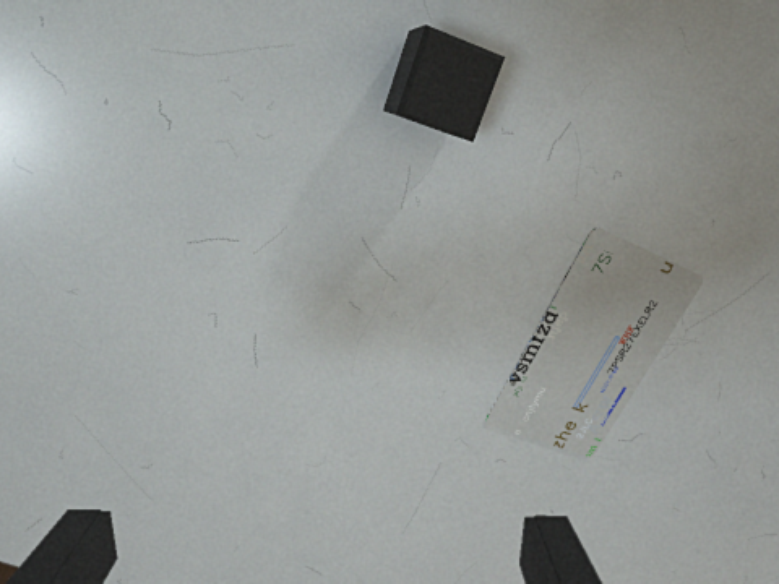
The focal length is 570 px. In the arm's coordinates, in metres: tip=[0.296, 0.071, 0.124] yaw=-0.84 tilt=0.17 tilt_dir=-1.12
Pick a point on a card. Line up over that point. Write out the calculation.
Card: pixel (594, 344)
Going straight down, the gripper lands at: (300, 329)
Error right in the image ≈ 0.112 m
Error up in the image ≈ -0.012 m
Image right, in the arm's axes = (cos(yaw), sin(yaw)) = (cos(-0.84), sin(-0.84)) = (0.667, -0.745)
Image up, in the arm's axes = (-sin(yaw), cos(yaw)) = (0.745, 0.667)
Move = error right × image right + error up × image up = 0.112 × (0.667, -0.745) + (-0.012) × (0.745, 0.667) = (0.066, -0.091) m
Target = tip + move = (0.296, 0.071) + (0.066, -0.091) = (0.362, -0.020) m
Distance to move = √(0.066² + (-0.091)²) = 0.112 m
Lined up before the move (within 0.02 m)? 0.112 ≥ 0.02, so no
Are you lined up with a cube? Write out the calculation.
Cube: pixel (443, 81)
Going straight down, the gripper lands at: (300, 329)
Error right in the image ≈ 0.040 m
Error up in the image ≈ 0.082 m
Image right, in the arm's axes = (cos(yaw), sin(yaw)) = (cos(-0.84), sin(-0.84)) = (0.667, -0.745)
Image up, in the arm's axes = (-sin(yaw), cos(yaw)) = (0.745, 0.667)
Move = error right × image right + error up × image up = 0.040 × (0.667, -0.745) + 0.082 × (0.745, 0.667) = (0.088, 0.025) m
Target = tip + move = (0.296, 0.071) + (0.088, 0.025) = (0.384, 0.096) m
Distance to move = √(0.088² + 0.025²) = 0.091 m
Lined up (within 0.02 m)? 0.091 ≥ 0.02, so no
